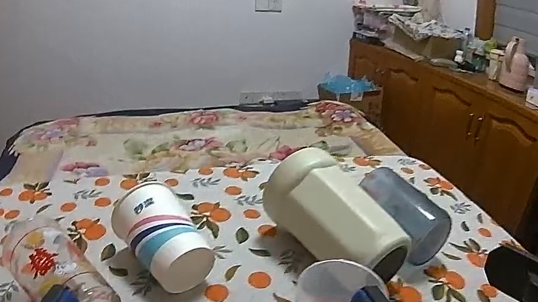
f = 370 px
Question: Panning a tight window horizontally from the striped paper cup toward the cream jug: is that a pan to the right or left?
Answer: right

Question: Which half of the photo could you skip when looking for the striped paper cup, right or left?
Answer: right

